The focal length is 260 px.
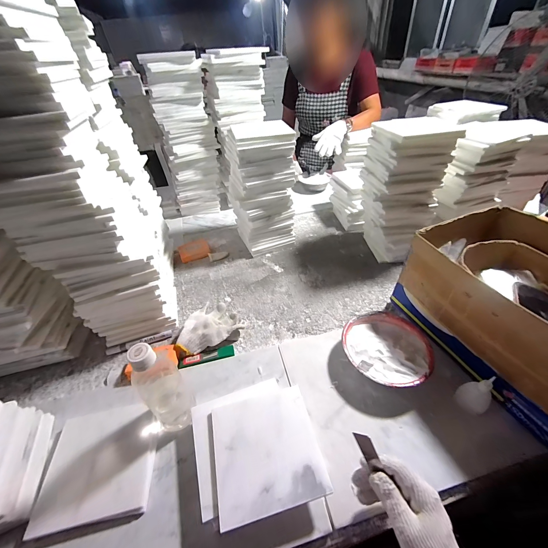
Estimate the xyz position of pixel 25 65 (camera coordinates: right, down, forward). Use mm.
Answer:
(-276, -231, 289)

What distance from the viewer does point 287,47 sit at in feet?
4.219

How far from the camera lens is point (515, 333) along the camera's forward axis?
0.395m

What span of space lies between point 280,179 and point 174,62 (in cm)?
44.7

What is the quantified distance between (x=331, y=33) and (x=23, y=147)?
52.14 inches

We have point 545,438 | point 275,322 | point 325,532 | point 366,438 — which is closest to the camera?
point 366,438

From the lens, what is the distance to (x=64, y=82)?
380 millimetres

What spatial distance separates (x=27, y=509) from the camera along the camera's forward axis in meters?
0.382

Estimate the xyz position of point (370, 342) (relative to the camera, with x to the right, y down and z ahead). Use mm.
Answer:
(197, 140, 534)

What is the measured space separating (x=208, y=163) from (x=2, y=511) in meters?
0.933

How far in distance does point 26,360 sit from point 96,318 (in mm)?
186

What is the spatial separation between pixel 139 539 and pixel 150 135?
6.256 ft

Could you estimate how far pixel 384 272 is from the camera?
2.507 feet

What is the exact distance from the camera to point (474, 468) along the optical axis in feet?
1.322

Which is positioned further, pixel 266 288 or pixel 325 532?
pixel 266 288

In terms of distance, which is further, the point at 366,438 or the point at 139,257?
the point at 139,257

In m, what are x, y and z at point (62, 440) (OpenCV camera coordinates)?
(-0.358, 0.282, 0.440)

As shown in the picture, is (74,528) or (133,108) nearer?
(74,528)

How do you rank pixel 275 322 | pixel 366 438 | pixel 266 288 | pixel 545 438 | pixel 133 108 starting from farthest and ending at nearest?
pixel 133 108 → pixel 266 288 → pixel 275 322 → pixel 545 438 → pixel 366 438

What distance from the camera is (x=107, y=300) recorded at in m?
0.520

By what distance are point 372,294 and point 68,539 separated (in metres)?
0.714

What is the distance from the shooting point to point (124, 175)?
0.546 metres

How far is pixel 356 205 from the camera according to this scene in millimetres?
892
